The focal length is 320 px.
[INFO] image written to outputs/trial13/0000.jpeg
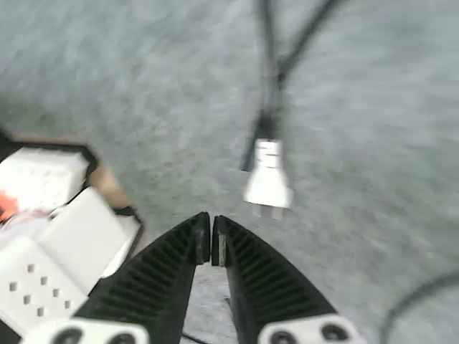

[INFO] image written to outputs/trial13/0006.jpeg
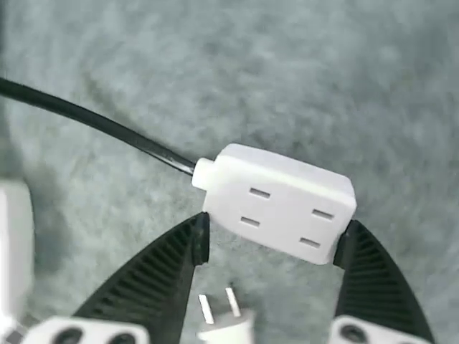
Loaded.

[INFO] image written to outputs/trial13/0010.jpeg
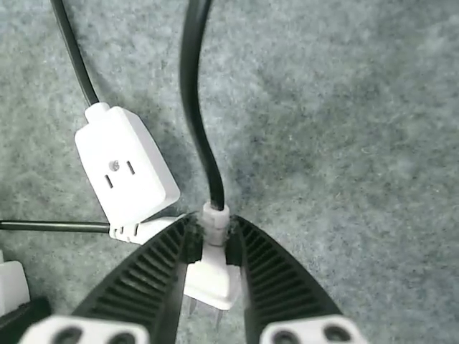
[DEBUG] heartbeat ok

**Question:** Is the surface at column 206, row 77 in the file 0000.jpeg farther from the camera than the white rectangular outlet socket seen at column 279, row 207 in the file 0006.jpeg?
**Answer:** Yes

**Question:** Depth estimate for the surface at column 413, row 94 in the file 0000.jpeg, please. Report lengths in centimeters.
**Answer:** About 14.5 cm

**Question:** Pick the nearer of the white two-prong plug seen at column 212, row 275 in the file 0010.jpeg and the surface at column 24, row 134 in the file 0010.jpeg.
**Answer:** The white two-prong plug seen at column 212, row 275 in the file 0010.jpeg

